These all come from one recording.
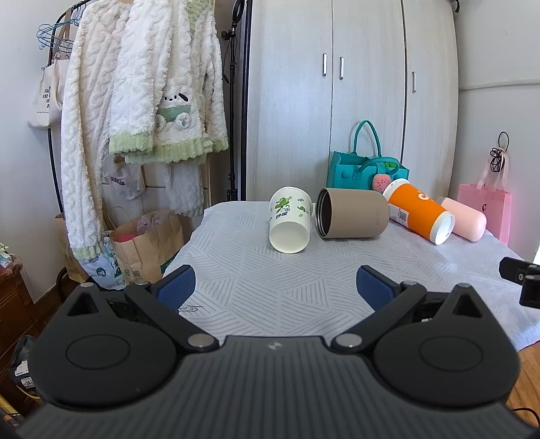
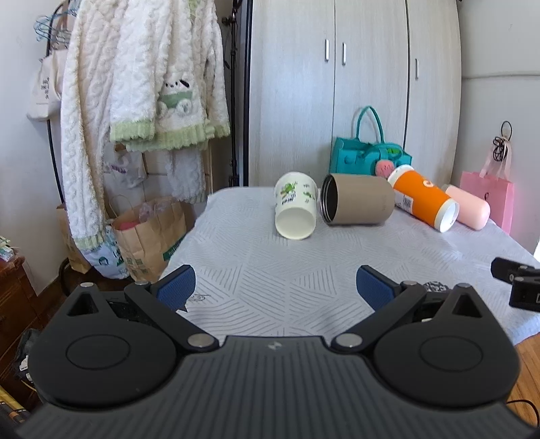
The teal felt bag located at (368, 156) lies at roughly 816 mm from the camera.
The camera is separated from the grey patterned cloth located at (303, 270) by 273 mm.
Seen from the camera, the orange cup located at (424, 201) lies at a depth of 377 mm.
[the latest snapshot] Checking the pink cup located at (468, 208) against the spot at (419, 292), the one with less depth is the spot at (419, 292).
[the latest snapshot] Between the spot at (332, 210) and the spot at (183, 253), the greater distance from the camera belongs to the spot at (332, 210).
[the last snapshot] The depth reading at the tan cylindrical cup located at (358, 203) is 342 mm.
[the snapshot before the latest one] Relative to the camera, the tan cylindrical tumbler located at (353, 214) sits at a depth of 345 mm.
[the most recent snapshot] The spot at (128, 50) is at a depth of 444 mm.
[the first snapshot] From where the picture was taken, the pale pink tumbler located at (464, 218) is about 376 mm away.
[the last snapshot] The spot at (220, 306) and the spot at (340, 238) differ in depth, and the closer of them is the spot at (220, 306).
